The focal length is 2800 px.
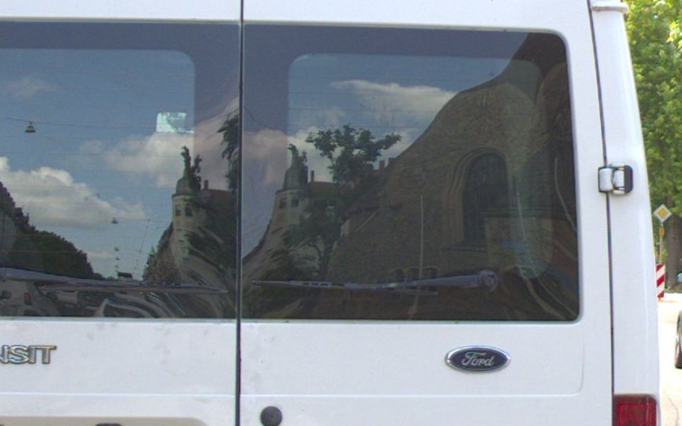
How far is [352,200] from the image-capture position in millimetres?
8470

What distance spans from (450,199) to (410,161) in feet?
0.61

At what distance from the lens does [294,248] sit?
849 centimetres

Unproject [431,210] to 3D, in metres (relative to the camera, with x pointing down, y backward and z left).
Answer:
(-0.01, -8.46, -0.27)

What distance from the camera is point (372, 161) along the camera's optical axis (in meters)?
8.45

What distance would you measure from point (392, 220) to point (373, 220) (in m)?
0.06

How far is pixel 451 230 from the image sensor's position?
856 centimetres

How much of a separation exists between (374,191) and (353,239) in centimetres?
17

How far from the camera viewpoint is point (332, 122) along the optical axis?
27.5 feet

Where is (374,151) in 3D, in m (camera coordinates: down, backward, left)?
(-0.18, -8.46, -0.10)

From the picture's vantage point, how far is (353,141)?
8495 millimetres

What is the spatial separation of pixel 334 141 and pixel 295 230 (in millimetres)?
311

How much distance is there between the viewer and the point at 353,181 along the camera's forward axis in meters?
8.49

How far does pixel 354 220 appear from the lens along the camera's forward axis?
845cm

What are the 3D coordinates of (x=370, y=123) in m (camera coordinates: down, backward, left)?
(-0.27, -8.48, -0.09)

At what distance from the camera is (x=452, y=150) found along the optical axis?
8.45 meters
